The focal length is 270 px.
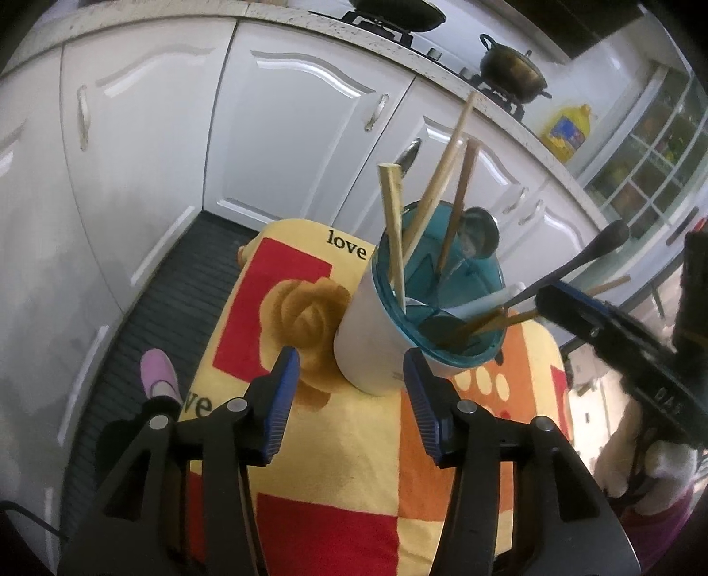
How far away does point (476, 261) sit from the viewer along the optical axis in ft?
0.710

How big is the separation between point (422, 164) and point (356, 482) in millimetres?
680

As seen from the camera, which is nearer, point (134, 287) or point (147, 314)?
point (134, 287)

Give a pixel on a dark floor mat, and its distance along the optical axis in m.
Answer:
(146, 319), 0.608 m

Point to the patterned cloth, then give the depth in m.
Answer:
(336,479), 0.185 m

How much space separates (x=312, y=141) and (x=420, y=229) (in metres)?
0.565

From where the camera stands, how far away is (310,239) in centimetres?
32.9

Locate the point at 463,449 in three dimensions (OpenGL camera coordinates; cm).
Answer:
(3.2, -4.5, -6.3)

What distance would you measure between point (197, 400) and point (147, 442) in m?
0.148

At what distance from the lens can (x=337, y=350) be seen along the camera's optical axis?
0.243m

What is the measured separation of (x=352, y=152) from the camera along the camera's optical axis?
2.091 feet

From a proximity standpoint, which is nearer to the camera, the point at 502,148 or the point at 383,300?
the point at 383,300

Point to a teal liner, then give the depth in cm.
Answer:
[410,329], 15.1 cm

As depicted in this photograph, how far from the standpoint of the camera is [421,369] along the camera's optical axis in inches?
4.00

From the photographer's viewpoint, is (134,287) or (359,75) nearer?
(359,75)

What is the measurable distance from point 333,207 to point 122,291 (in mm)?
641

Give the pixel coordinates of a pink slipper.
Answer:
(157, 377)

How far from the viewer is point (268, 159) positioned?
681 millimetres

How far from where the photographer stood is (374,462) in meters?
0.205

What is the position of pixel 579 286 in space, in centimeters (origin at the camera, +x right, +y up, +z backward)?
(92.4, 1.6, -80.5)

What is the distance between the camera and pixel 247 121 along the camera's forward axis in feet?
1.933
